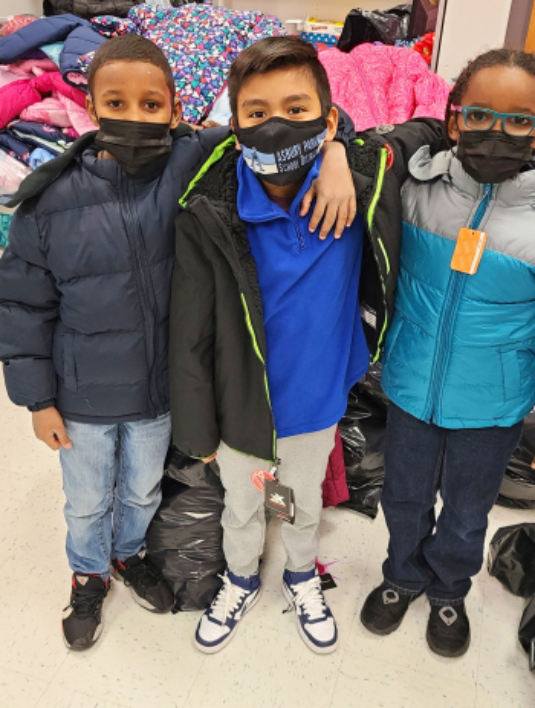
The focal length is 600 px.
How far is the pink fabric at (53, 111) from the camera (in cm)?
262.3
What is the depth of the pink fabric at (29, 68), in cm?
271.5
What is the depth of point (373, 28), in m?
2.979
